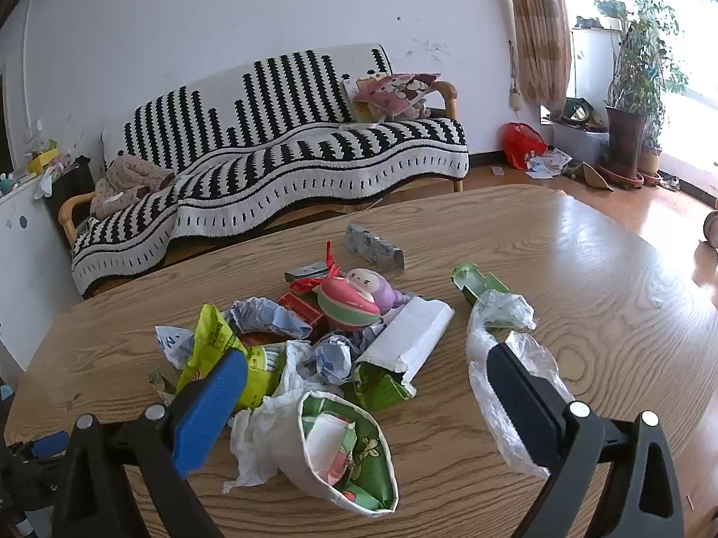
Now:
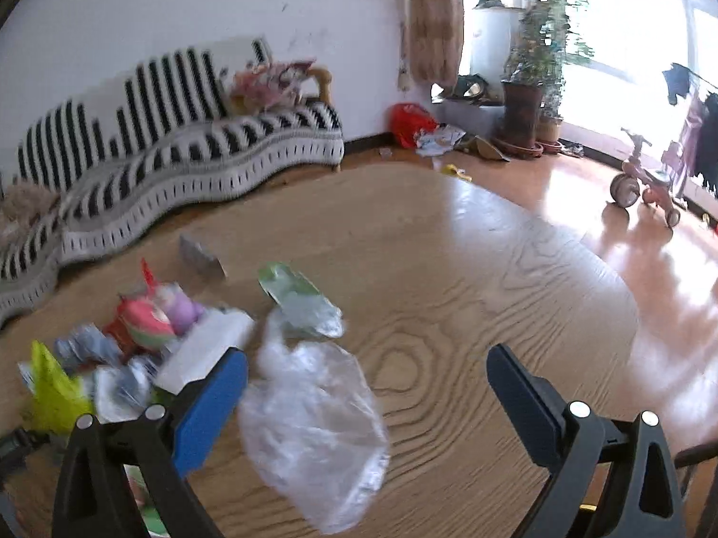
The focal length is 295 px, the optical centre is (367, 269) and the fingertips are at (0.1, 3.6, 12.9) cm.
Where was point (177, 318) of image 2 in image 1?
[381, 301]
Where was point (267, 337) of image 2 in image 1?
[473, 326]
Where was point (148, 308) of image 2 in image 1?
[353, 288]
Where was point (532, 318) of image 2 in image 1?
[656, 335]
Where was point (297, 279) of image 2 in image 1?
[485, 278]
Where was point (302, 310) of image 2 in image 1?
[501, 305]
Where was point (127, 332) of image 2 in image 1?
[311, 308]
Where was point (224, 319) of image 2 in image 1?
[430, 307]
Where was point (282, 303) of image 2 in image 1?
[481, 298]
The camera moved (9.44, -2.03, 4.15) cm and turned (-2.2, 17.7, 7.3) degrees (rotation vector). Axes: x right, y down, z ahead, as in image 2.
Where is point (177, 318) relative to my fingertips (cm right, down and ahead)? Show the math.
In image 1: (381, 301)
Lens distortion: too large to triangulate
Estimated depth ≈ 20.6 cm
Right of the camera ≈ -15.8 cm
Down from the camera ≈ 4.1 cm
From the fingertips = (right, down, depth) − fingertips = (-15.8, 4.1, 20.6) − (0.1, 3.6, 12.9) = (-15.9, 0.5, 7.7) cm
Is that point where the fingertips would close? no
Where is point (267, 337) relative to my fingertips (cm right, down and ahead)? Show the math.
In image 1: (473, 326)
Lens distortion: too large to triangulate
Estimated depth ≈ 21.9 cm
Right of the camera ≈ -7.9 cm
Down from the camera ≈ 5.4 cm
From the fingertips = (right, down, depth) − fingertips = (-7.9, 5.4, 21.9) − (0.1, 3.6, 12.9) = (-8.0, 1.8, 9.0) cm
Is that point where the fingertips would close? no
